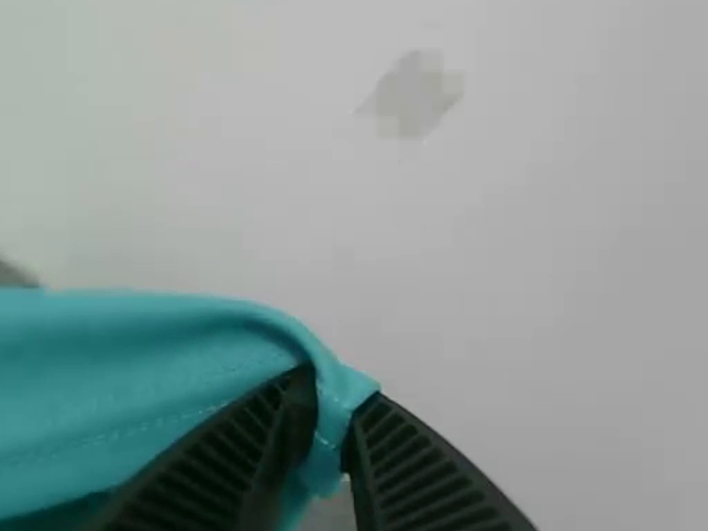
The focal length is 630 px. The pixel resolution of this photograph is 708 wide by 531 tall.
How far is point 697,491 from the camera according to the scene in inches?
23.25

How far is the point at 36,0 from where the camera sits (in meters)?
0.48

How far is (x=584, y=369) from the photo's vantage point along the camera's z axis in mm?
584

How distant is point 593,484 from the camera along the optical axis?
1.986 feet

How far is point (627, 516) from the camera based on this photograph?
1.991 feet

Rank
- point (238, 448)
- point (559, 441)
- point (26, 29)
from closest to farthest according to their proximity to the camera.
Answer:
point (238, 448) < point (26, 29) < point (559, 441)

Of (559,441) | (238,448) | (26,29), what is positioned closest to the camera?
(238,448)

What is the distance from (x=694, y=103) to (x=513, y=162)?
15.1cm

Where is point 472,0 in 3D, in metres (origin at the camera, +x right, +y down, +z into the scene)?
(0.100, -0.224, 0.534)

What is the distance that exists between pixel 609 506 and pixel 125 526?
624 mm

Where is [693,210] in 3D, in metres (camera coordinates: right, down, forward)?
(0.289, -0.047, 0.539)

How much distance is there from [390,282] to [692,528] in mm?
371

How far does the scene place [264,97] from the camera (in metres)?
0.53

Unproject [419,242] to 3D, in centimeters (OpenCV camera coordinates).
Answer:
(6.0, -2.1, 57.5)

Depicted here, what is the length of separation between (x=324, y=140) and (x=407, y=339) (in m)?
0.20

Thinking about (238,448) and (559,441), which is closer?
(238,448)

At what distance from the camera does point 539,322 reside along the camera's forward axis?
58.1 cm

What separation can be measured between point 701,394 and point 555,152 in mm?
254

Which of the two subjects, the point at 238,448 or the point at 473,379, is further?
the point at 473,379

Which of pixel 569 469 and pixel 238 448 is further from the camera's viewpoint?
pixel 569 469

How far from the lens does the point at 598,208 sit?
0.55m

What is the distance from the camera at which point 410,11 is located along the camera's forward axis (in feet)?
1.74

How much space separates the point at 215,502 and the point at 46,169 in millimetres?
518
